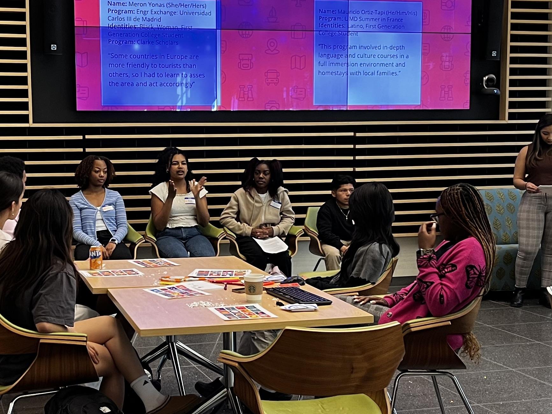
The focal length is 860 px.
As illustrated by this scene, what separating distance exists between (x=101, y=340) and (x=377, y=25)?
5.54 metres

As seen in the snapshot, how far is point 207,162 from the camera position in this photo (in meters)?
8.23

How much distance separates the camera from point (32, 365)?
356 centimetres

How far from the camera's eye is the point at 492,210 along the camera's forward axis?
8392 mm

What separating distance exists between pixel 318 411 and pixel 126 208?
200 inches

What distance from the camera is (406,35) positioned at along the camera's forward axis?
28.8 feet

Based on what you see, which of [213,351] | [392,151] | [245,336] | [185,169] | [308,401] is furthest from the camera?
[392,151]

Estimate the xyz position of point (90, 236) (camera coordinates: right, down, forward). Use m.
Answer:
(-1.53, 0.25, 6.99)

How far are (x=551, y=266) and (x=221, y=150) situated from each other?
10.5 feet

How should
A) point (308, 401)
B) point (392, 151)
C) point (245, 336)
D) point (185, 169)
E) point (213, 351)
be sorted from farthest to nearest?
point (392, 151), point (185, 169), point (213, 351), point (245, 336), point (308, 401)

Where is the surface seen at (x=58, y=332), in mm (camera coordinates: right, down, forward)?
(-936, 541, 3622)

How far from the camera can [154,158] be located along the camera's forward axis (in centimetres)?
811

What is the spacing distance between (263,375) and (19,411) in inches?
85.0

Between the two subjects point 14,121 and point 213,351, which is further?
point 14,121

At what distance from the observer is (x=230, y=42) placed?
27.1 feet

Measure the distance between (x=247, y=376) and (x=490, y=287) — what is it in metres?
5.33

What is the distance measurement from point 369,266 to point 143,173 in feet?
11.8

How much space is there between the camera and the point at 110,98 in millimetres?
7917

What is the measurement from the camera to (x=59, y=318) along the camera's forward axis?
365 centimetres

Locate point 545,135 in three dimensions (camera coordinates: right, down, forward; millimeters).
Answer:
(2362, -631, 7866)

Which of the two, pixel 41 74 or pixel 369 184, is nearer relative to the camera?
pixel 369 184

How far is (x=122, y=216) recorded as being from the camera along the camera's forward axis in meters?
7.31
